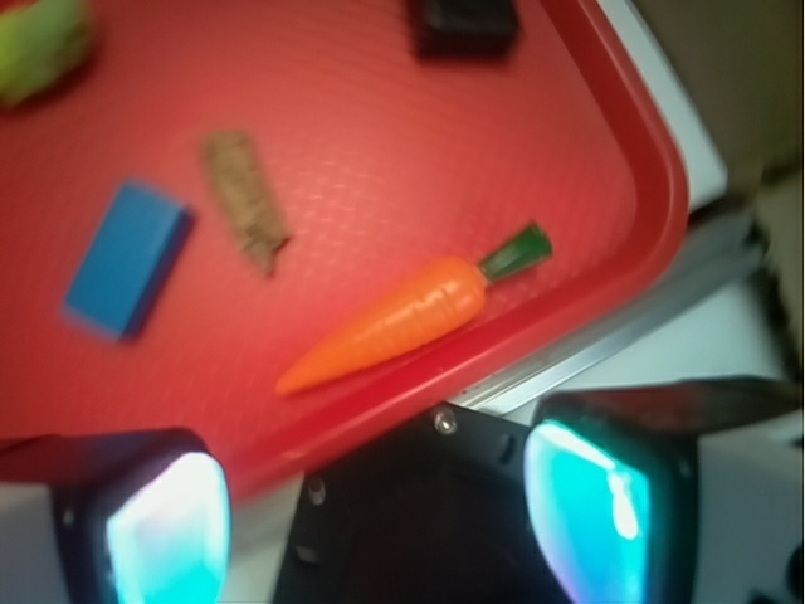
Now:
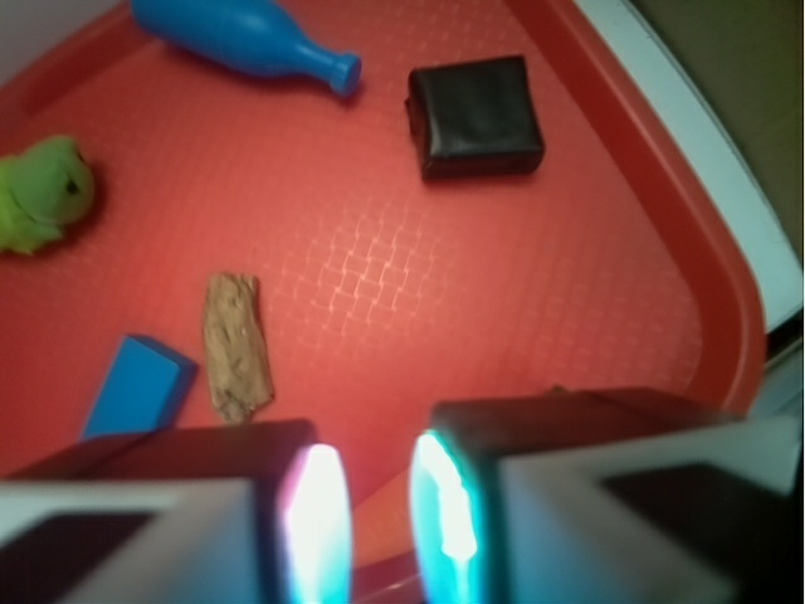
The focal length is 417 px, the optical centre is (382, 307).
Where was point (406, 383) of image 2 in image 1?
[398, 232]
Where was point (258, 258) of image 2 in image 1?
[261, 115]
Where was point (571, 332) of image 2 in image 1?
[535, 196]
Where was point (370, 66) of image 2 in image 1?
out of view
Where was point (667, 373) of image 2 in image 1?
[608, 233]
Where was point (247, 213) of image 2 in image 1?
[249, 72]
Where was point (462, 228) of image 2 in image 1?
[448, 101]
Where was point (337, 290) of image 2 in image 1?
[337, 147]
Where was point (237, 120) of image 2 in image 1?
out of view
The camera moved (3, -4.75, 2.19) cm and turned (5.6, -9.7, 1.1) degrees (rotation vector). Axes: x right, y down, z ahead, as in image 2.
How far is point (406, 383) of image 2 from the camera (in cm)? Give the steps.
Match in image 1: (398, 232)
Lens distortion: small
With the camera's turn undone = (398, 232) rotated by (-5.6, 9.7, -1.1) degrees = (468, 271)
Shift in y = 271 - 383 = -112 px
Pixels from centre = 271 - 307 = -36 px
Depth = (focal length * move down - pixels from centre * move ahead) / shift = (417 * (-4.75) - (-36) * 2.19) / (-112) = (-1980.75 - (-78.84)) / (-112) = -1901.91 / (-112) = 17.0 cm
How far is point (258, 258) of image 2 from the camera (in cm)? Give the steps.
Match in image 1: (261, 115)
Lens distortion: small
With the camera's turn undone = (261, 115) rotated by (-5.6, 9.7, -1.1) degrees = (335, 169)
Shift in y = 169 - 258 = -89 px
Pixels from centre = 169 - 307 = -138 px
Depth = (focal length * move down - pixels from centre * move ahead) / shift = (417 * (-4.75) - (-138) * 2.19) / (-89) = (-1980.75 - (-302.22)) / (-89) = -1678.53 / (-89) = 18.9 cm
